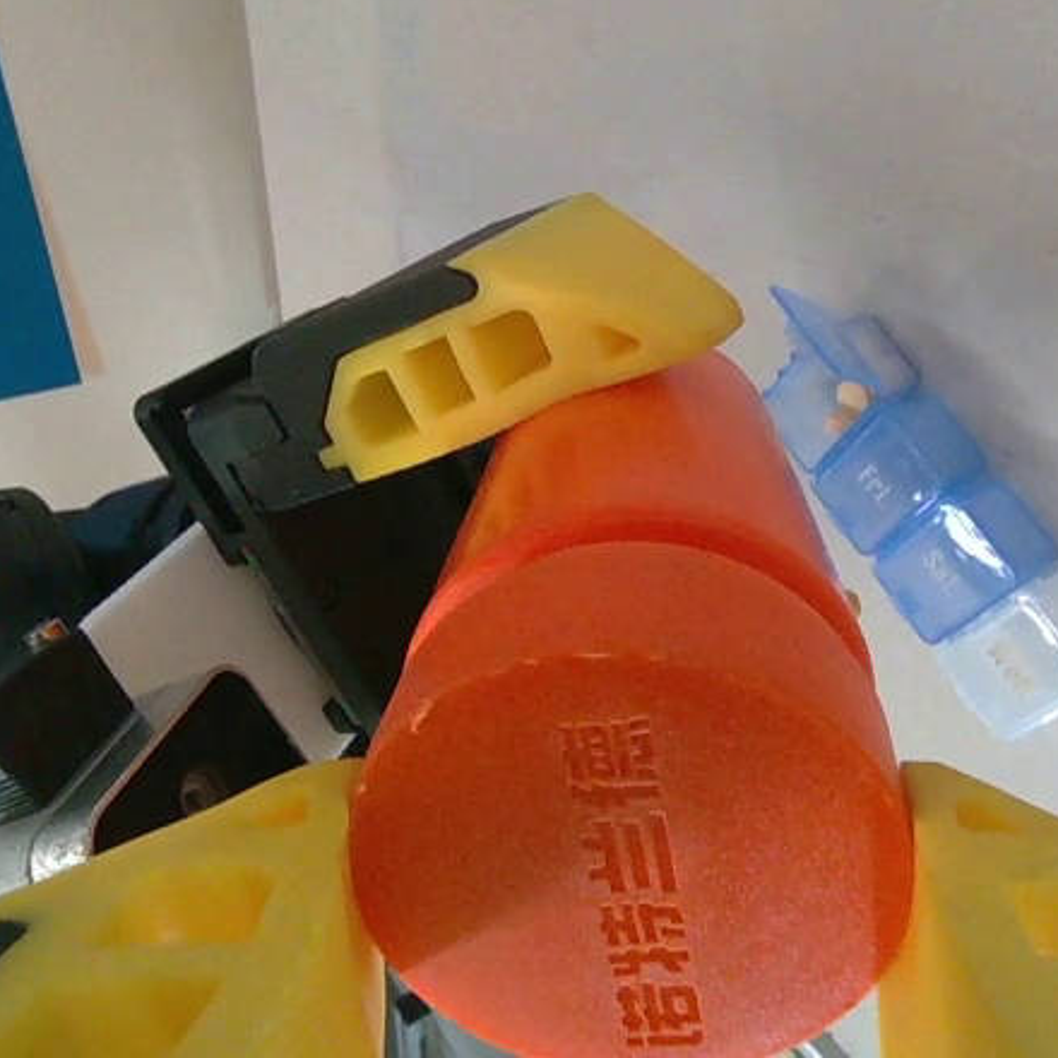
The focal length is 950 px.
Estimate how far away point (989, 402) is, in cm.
24.1
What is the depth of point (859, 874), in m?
0.079
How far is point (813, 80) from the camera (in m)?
0.256
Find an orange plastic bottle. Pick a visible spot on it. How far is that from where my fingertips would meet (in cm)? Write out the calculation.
Where the fingertips would meet: pixel (638, 818), depth ≈ 9.4 cm
Orange plastic bottle: pixel (633, 842), depth ≈ 7.9 cm
Forward = object depth - fingertip depth = 7.9 - 9.4 = -1.5 cm
Right of the fingertips ≈ -0.1 cm
Down from the fingertips ≈ -0.3 cm
Straight-line distance = √(forward² + right² + down²) = √((-1.5)² + (-0.1)² + (-0.3)²) = 1.5 cm
